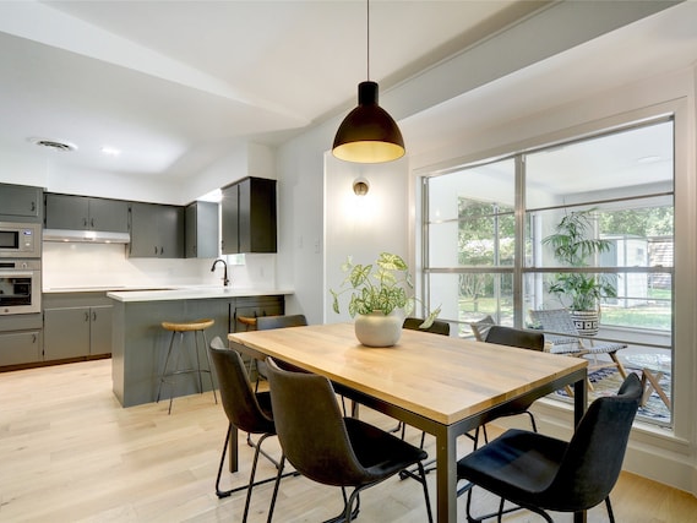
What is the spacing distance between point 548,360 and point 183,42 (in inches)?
109

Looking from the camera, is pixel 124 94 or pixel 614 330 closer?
pixel 614 330

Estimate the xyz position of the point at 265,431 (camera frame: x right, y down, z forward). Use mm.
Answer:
(-371, 765, 1712)

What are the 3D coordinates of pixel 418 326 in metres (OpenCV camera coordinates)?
(0.49, 0.45, 2.59)

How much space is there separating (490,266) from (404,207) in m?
1.00

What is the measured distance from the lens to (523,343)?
202 cm

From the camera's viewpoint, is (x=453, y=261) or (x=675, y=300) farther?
(x=453, y=261)

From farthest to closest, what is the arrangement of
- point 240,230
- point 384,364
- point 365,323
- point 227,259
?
point 227,259 → point 240,230 → point 365,323 → point 384,364

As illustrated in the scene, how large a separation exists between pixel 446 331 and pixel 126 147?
395cm

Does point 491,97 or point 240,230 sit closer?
point 491,97

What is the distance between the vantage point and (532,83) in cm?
221

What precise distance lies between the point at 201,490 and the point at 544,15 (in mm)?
3104

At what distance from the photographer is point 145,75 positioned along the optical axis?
261 centimetres

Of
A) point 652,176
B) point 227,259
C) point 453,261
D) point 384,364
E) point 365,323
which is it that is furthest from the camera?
point 227,259

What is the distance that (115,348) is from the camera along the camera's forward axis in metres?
3.52

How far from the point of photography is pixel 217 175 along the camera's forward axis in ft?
15.7

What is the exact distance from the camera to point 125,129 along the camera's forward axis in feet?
12.1

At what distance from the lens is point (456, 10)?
206cm

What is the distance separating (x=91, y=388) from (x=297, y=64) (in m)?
3.56

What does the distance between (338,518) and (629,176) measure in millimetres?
2570

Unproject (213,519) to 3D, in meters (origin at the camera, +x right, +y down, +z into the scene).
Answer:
(-0.63, 1.22, 1.81)

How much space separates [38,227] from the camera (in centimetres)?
466

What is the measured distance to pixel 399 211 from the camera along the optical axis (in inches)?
144
